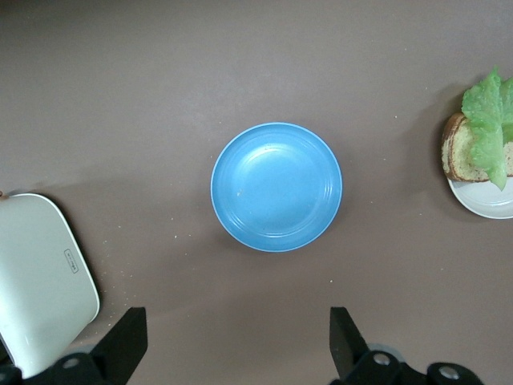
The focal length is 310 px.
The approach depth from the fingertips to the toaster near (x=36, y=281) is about 217 millimetres.
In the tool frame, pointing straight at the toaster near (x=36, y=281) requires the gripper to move down.
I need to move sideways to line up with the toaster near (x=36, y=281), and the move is 270 millimetres left.
